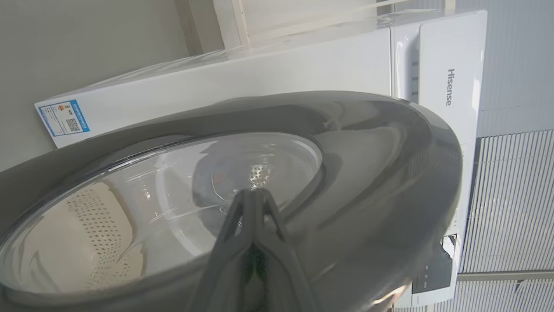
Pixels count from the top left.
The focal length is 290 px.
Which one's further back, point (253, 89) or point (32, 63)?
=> Between point (32, 63) and point (253, 89), the one that lies farther from the camera is point (32, 63).
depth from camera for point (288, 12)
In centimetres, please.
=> From the viewpoint of this photo, point (288, 12) is 110.9cm away.
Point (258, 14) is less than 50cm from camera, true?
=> No
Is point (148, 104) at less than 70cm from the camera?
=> Yes
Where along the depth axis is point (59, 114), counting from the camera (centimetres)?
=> In camera coordinates, point (59, 114) has a depth of 54.1cm.
